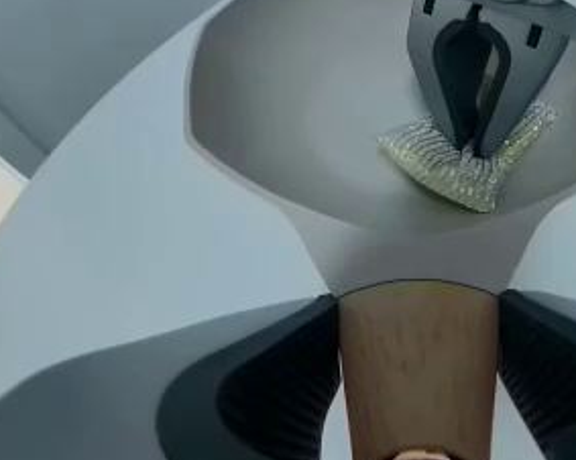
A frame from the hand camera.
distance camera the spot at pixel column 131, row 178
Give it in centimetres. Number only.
33.9
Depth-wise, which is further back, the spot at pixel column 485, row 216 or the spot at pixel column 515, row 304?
spot at pixel column 485, row 216
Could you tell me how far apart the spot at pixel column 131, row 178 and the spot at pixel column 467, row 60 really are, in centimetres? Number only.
33.8
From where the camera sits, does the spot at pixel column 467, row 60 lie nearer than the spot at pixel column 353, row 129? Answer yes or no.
yes
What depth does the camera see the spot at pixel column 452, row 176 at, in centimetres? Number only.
16.9
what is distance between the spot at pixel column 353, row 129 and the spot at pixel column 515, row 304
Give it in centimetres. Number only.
20.1
